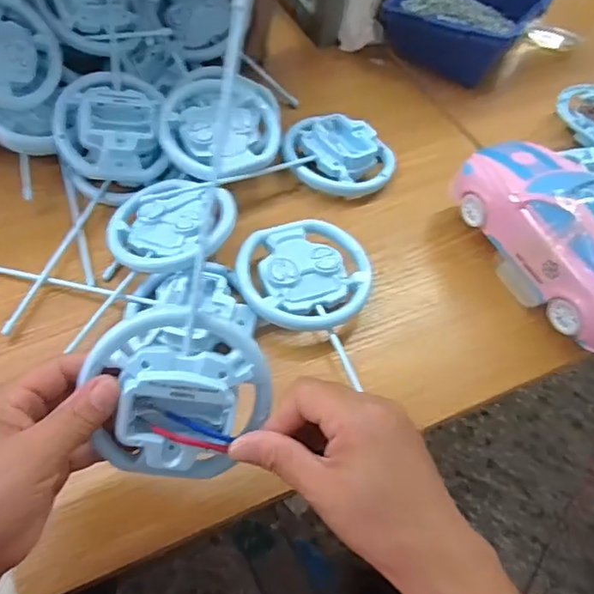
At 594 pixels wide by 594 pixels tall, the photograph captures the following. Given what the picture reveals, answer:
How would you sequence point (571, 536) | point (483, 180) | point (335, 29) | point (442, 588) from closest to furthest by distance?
point (442, 588) → point (483, 180) → point (335, 29) → point (571, 536)

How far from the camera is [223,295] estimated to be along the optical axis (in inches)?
16.62

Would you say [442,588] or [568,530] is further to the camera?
[568,530]

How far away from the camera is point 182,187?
484 mm

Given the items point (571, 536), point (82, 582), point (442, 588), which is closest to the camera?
point (442, 588)

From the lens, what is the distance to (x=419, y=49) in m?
0.636

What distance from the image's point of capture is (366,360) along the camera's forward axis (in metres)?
0.444

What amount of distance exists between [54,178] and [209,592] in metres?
0.837

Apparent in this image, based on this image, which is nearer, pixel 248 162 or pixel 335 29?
pixel 248 162

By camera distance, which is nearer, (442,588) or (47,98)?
(442,588)

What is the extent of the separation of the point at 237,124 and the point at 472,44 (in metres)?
0.263

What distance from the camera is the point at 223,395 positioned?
0.291 meters

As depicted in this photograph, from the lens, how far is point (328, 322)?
1.418 feet

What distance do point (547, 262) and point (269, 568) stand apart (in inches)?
32.07

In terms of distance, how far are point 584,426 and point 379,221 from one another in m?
0.963

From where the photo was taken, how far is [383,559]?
262 millimetres

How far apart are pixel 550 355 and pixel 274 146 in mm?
280

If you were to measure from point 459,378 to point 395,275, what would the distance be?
0.335ft

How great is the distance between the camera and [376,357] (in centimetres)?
44.5

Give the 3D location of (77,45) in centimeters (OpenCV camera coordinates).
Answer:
(-19.6, -22.3, 49.5)

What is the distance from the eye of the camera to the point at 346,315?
435mm

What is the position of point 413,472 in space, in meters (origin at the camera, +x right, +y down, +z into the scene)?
(0.055, 0.085, 0.274)

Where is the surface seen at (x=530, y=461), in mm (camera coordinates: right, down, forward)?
(473, 340, 1202)
